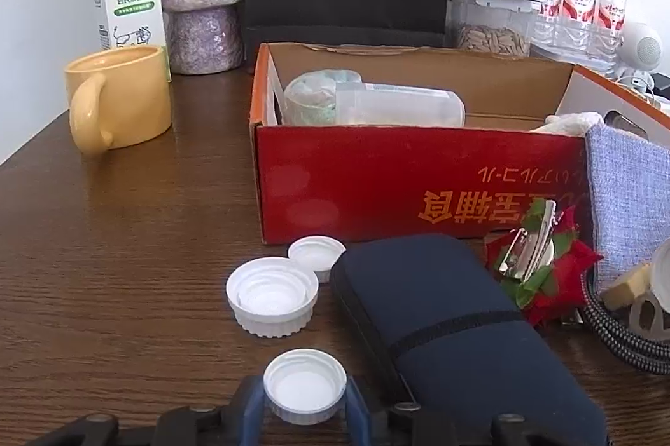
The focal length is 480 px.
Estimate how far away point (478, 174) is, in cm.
24.1
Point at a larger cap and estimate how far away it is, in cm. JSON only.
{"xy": [272, 294], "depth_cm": 21.2}
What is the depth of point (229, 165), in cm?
35.6
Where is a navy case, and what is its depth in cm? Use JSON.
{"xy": [461, 335], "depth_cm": 17.0}
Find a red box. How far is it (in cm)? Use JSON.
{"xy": [403, 202], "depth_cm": 25.1}
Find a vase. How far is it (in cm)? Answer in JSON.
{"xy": [200, 4], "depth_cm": 52.2}
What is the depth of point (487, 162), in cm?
23.7
